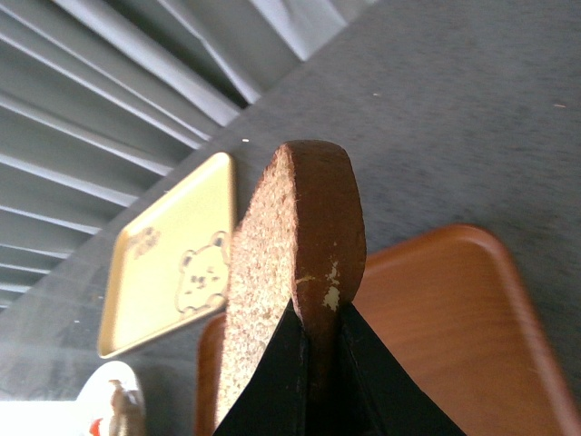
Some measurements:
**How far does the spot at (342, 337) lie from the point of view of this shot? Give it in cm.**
8.0 cm, roughly.

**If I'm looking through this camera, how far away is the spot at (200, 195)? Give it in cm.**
Somewhere near 51.1 cm.

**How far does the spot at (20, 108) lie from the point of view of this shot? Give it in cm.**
It's roughly 46.6 cm from the lens.

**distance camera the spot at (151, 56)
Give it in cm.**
About 43.1 cm from the camera.

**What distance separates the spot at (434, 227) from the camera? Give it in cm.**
It's roughly 26.4 cm from the lens.

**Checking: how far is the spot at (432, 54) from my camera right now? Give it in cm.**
It's about 32.5 cm away.

